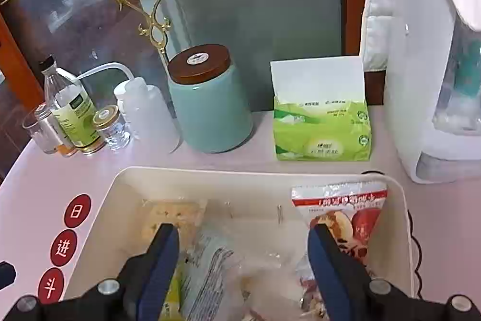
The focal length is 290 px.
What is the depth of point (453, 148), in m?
0.258
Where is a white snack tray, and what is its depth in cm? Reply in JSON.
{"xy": [254, 205], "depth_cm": 32.5}
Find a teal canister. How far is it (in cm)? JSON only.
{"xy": [211, 105], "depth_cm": 37.8}
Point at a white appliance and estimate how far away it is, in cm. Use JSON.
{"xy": [469, 90], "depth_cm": 27.0}
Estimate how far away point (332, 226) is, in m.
0.263
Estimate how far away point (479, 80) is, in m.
0.256
